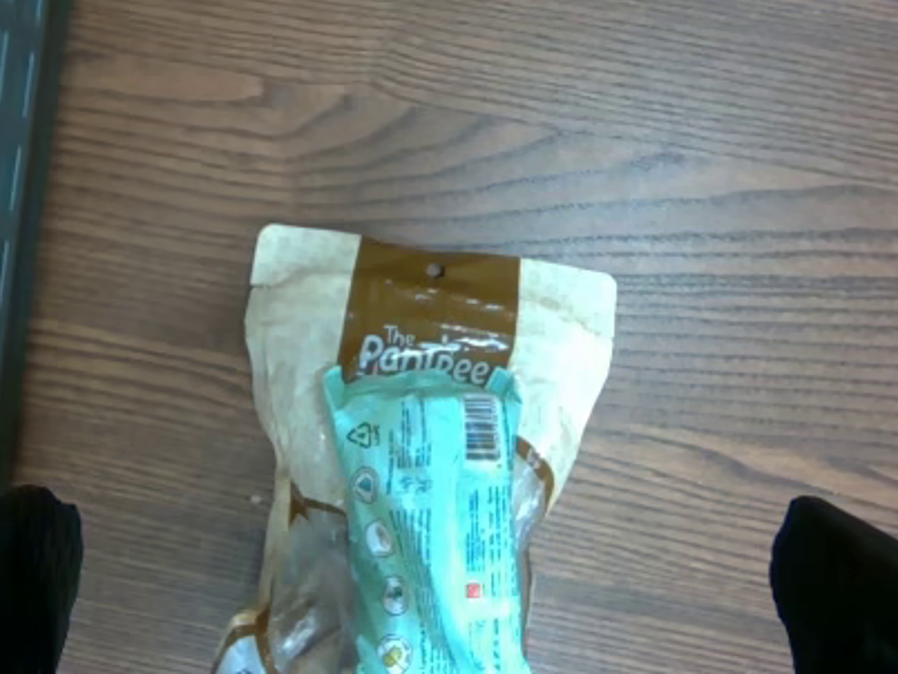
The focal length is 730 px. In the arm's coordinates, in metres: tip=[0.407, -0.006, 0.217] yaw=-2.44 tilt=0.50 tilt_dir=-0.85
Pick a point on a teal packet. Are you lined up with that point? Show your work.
Teal packet: at (423, 425)
Where the gripper would land: (418, 382)
Offset right in the picture ≈ 0.002 m
Offset up in the picture ≈ -0.015 m
Picture right, in the arm's axes = (cos(yaw), sin(yaw)) = (cos(-2.44), sin(-2.44)) = (-0.764, -0.645)
Picture up, in the arm's axes = (-sin(yaw), cos(yaw)) = (0.645, -0.764)
Move = offset right * picture right + offset up * picture up = 0.002 * (-0.764, -0.645) + (-0.015) * (0.645, -0.764) = (-0.011, 0.010) m
New position = tip + move = (0.407, -0.006) + (-0.011, 0.010) = (0.396, 0.004) m
Distance to move = sqrt((-0.011)^2 + 0.010^2) = 0.015 m
Lined up (within 0.02 m)? 0.015 < 0.02, so yes
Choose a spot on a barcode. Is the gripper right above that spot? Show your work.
Barcode: at (483, 418)
Where the gripper would land: (418, 382)
Offset right in the picture ≈ 0.024 m
Offset up in the picture ≈ -0.013 m
Picture right, in the arm's axes = (cos(yaw), sin(yaw)) = (cos(-2.44), sin(-2.44)) = (-0.764, -0.645)
Picture up, in the arm's axes = (-sin(yaw), cos(yaw)) = (0.645, -0.764)
Move = offset right * picture right + offset up * picture up = 0.024 * (-0.764, -0.645) + (-0.013) * (0.645, -0.764) = (-0.027, -0.006) m
New position = tip + move = (0.407, -0.006) + (-0.027, -0.006) = (0.380, -0.012) m
Distance to move = sqrt((-0.027)^2 + (-0.006)^2) = 0.028 m
Lined up (within 0.02 m)? 0.028 >= 0.02, so no
